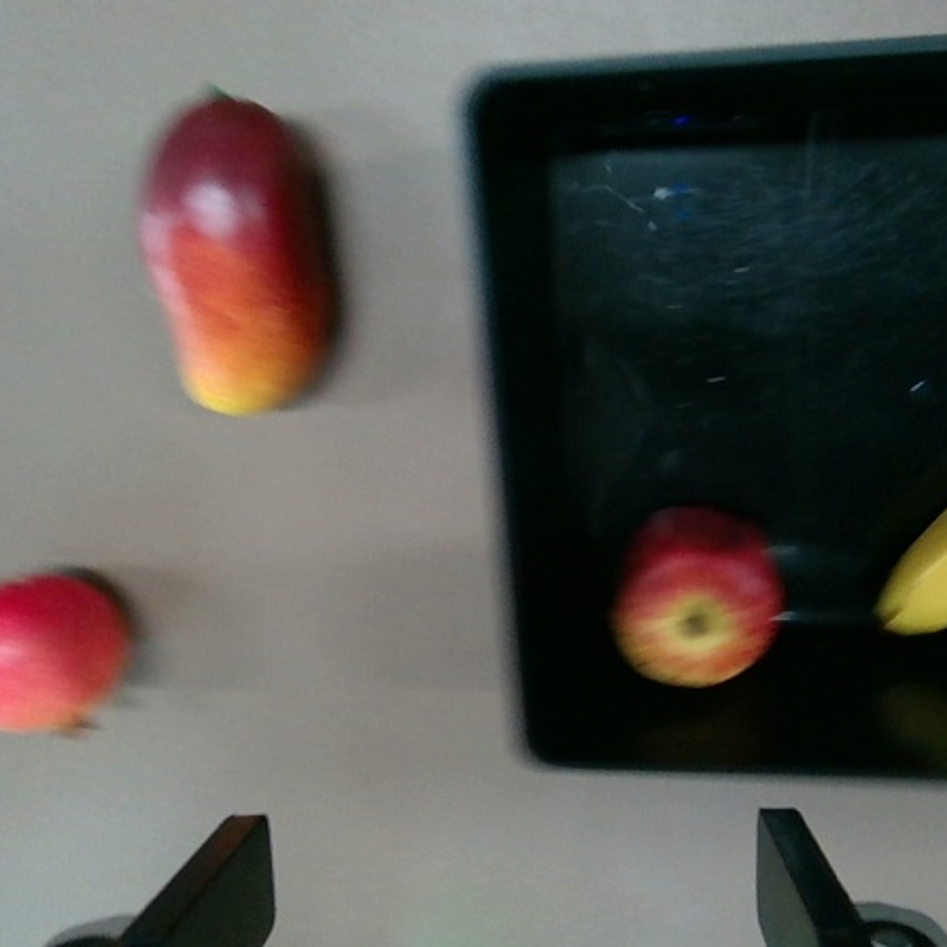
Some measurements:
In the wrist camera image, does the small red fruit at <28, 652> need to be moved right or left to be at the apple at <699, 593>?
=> Right
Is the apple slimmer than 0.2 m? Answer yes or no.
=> Yes
